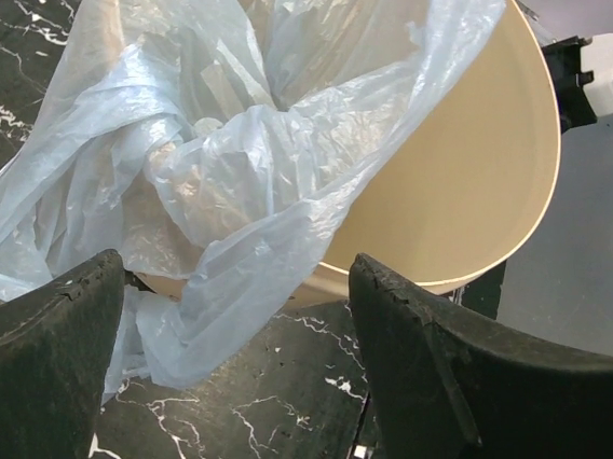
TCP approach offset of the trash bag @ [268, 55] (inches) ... 4.1
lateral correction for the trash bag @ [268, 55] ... right
